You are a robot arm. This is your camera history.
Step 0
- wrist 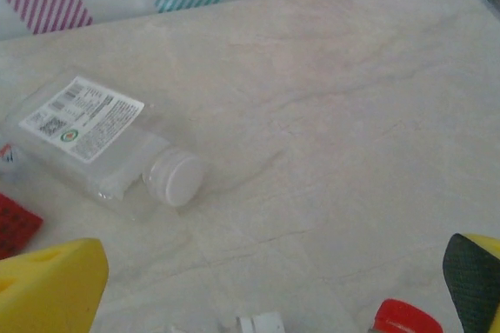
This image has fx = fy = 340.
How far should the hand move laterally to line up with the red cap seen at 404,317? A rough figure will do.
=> right: 6 cm
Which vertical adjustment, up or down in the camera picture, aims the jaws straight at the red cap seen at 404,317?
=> down
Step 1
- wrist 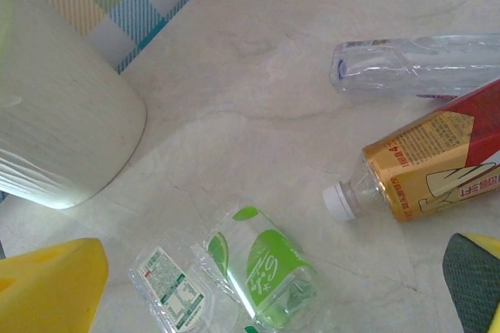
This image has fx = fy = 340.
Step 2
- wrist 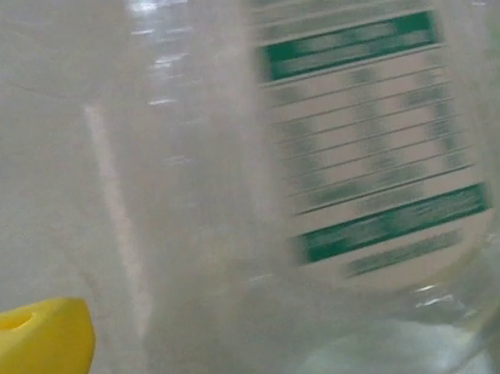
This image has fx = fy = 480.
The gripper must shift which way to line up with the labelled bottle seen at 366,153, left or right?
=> right
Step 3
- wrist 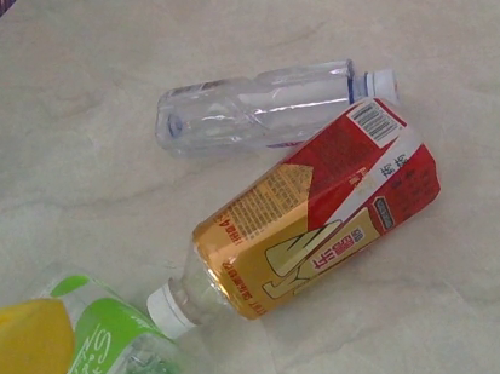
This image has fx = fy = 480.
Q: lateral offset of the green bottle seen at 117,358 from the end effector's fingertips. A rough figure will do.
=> left: 10 cm
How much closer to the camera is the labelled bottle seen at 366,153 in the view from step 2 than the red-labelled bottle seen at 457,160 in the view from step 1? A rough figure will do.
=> 10 cm
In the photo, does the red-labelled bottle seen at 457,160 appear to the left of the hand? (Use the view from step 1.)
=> no
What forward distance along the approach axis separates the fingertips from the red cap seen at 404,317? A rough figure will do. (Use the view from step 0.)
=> around 4 cm
